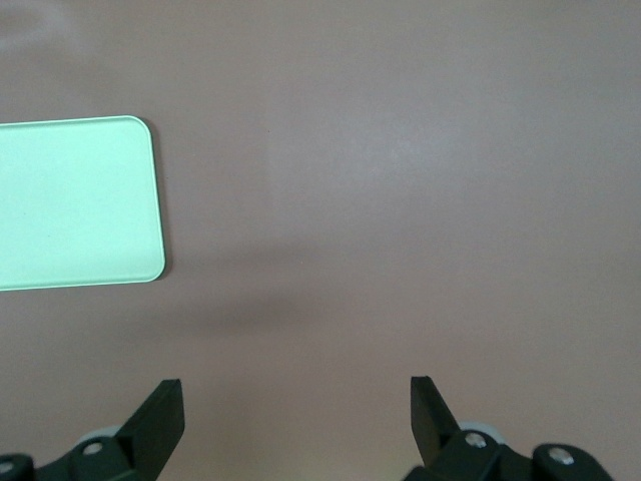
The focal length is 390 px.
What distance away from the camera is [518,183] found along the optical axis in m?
0.607

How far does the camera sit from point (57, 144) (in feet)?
2.006

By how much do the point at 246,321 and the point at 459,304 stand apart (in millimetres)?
353

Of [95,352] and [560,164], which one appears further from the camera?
[95,352]

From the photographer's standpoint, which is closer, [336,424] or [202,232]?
[202,232]

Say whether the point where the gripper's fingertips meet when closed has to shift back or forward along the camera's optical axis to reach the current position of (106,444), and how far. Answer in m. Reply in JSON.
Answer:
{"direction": "back", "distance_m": 0.058}

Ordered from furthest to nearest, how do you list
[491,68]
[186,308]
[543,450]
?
1. [186,308]
2. [491,68]
3. [543,450]

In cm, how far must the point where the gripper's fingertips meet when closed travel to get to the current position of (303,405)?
55.3

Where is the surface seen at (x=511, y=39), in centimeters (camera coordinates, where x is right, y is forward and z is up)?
(28.3, 57.6, 30.4)

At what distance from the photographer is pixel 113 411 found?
0.678 meters

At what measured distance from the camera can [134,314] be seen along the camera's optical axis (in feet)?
2.138

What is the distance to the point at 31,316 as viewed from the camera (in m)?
0.656

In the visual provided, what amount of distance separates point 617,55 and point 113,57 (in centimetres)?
76.4

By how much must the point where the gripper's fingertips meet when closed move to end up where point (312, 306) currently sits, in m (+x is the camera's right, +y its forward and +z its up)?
(-0.006, 0.479, -0.046)

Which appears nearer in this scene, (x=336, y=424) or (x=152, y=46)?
(x=152, y=46)

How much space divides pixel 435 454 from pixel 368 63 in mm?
578

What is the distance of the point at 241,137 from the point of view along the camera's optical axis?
60.6 centimetres

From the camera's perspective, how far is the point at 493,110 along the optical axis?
59.2cm

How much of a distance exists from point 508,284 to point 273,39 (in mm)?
534

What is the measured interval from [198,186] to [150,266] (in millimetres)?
155

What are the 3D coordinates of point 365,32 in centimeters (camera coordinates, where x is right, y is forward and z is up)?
(6.3, 57.9, 31.5)

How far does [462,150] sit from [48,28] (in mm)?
662

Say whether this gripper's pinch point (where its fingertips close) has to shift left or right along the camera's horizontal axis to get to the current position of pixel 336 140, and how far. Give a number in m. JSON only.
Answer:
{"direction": "right", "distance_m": 0.031}

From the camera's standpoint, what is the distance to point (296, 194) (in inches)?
24.29

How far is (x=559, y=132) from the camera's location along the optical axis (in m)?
0.595

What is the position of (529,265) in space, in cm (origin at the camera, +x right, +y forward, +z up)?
(33.5, 62.5, -3.7)

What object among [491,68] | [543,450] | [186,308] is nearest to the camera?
[543,450]
